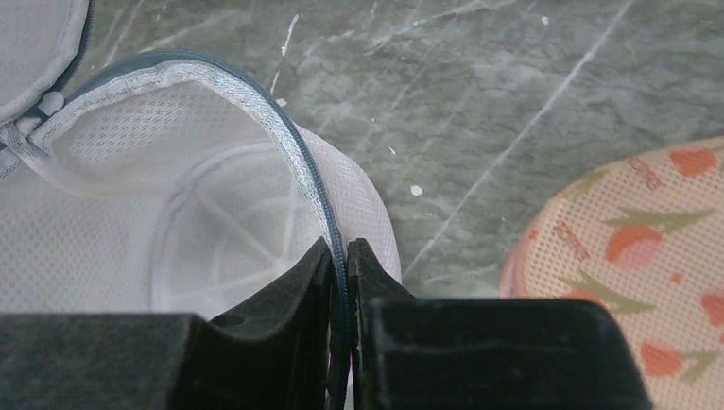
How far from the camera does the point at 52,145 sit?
0.167 metres

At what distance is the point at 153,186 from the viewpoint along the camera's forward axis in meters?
0.209

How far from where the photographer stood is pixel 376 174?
26.7cm

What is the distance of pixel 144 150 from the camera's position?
0.618ft

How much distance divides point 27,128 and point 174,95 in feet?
0.193

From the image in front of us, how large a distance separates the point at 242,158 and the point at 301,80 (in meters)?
0.087

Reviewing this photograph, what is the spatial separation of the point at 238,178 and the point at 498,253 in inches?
6.28

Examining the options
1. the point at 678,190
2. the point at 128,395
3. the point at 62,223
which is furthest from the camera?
the point at 678,190

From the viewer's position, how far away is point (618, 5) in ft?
0.791

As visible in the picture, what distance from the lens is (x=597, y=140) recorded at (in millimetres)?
241

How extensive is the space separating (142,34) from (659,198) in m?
0.360

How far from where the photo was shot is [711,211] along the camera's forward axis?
0.669ft

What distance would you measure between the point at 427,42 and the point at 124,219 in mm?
207

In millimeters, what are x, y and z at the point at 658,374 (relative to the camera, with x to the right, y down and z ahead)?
(143, 82, 199)

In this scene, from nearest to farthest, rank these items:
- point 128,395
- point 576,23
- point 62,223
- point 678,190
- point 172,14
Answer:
point 128,395, point 62,223, point 678,190, point 576,23, point 172,14

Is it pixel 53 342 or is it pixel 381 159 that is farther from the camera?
pixel 381 159

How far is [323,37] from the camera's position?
0.914ft

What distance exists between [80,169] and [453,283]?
20.7 centimetres

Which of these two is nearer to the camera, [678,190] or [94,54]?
[678,190]

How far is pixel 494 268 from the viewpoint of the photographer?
249 mm

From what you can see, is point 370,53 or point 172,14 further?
point 172,14

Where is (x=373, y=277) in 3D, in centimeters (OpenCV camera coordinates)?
(0.3, 1.8, 10.1)

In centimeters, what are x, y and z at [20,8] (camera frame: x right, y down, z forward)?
(-13.1, -7.5, 15.3)
